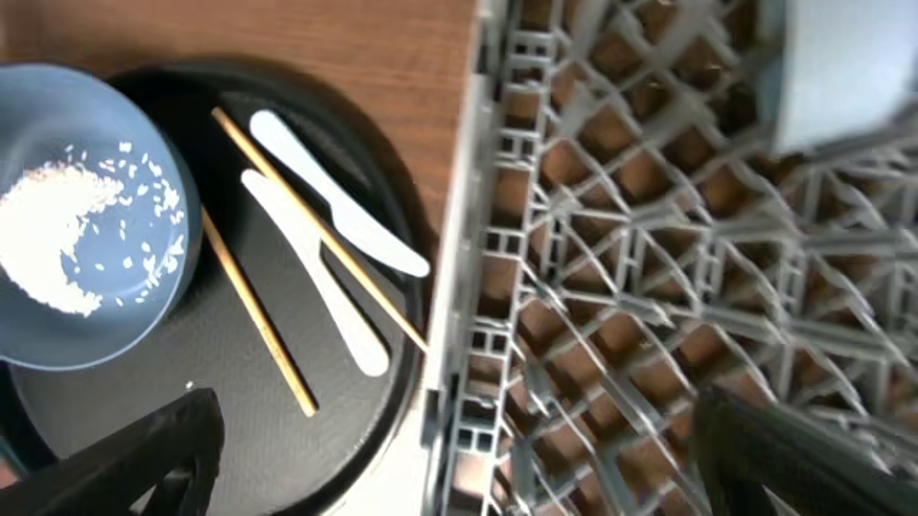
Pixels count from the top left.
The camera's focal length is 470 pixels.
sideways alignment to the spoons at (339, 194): left 8.1 cm
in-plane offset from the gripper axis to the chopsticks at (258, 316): left 14.5 cm, then down 11.1 cm
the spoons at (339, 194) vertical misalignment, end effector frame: down 2.3 cm
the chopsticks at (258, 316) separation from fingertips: 28.5 cm
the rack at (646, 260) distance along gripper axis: 20.9 cm
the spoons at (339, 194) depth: 31.9 cm
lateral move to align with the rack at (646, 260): right 12.6 cm
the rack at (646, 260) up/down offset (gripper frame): down 6.0 cm
